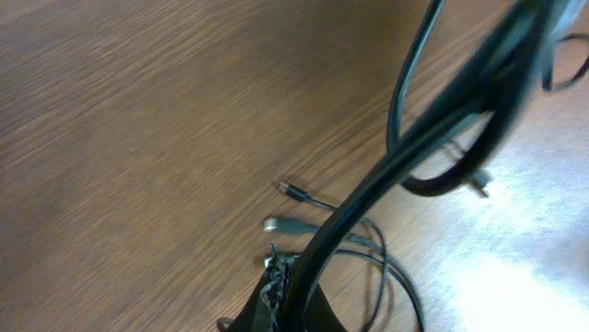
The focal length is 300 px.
Checking: how far is the spot at (79, 47) from my camera right now (centimeters)?
approximately 24.6 cm
Checking: how far is the spot at (539, 183) from my camera right now (centimeters)?
approximately 28.8 cm
Checking: how far is the spot at (553, 204) from my camera right now (centimeters)?
approximately 28.5 cm
